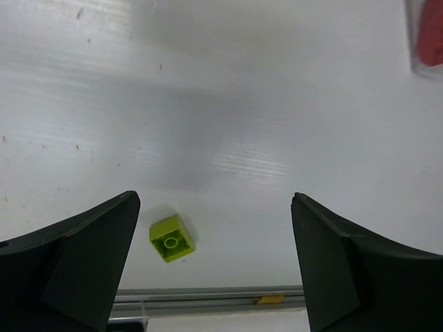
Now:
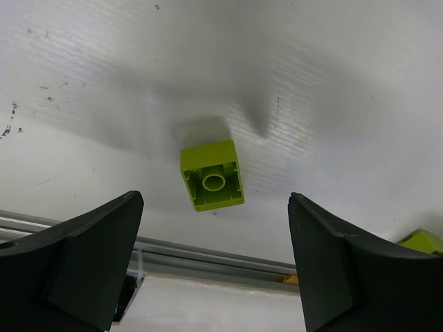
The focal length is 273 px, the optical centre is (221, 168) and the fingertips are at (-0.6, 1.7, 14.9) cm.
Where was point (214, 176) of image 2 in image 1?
[170, 239]
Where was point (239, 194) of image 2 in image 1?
[188, 246]
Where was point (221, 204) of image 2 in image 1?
[180, 254]
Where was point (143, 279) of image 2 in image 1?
[147, 322]
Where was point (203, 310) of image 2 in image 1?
out of view
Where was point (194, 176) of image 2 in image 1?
[160, 240]
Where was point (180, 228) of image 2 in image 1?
[163, 277]
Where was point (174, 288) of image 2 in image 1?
[172, 325]
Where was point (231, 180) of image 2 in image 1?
[182, 238]
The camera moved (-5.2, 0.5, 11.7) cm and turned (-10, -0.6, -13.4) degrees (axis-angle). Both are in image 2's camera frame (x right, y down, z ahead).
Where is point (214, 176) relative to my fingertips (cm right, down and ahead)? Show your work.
Match in image 1: (170, 239)
Lens distortion: small
Without the rotation = (170, 239) rotated by (10, 0.6, 13.4) degrees = (165, 177)
Parallax in x = 165 - 214 = -49 px
Pixels from centre = 165 - 221 = -56 px
Depth = (focal length * move right - pixels from centre * move ahead) / parallax = (273 * (-5.2) - (-56) * 11.7) / (-49) = (-1419.6 - (-655.2)) / (-49) = -764.4 / (-49) = 15.6 cm
Right of the camera = (x - centre x) * depth / focal length = (214 - 221) * 15.6 / 273 = -0.4 cm
Down from the camera = (y - centre y) * depth / focal length = (176 - 168) * 15.6 / 273 = 0.5 cm
From the fingertips = (right, down, depth) - fingertips = (-0.4, 0.5, 15.6) - (-0.6, 1.7, 14.9) = (0.2, -1.2, 0.7) cm
Between the fingers? maybe
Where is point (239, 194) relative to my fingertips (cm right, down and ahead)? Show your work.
Match in image 1: (188, 246)
Lens distortion: small
Without the rotation = (188, 246) rotated by (10, 0.6, 13.4) degrees = (181, 188)
Parallax in x = 181 - 239 = -58 px
Pixels from centre = 181 - 221 = -40 px
Depth = (focal length * move right - pixels from centre * move ahead) / parallax = (273 * (-5.2) - (-40) * 11.7) / (-58) = (-1419.6 - (-468)) / (-58) = -951.6 / (-58) = 16.4 cm
Right of the camera = (x - centre x) * depth / focal length = (239 - 221) * 16.4 / 273 = 1.1 cm
Down from the camera = (y - centre y) * depth / focal length = (194 - 168) * 16.4 / 273 = 1.6 cm
From the fingertips = (right, down, depth) - fingertips = (1.1, 1.6, 16.4) - (-0.6, 1.7, 14.9) = (1.7, -0.1, 1.5) cm
Between the fingers? maybe
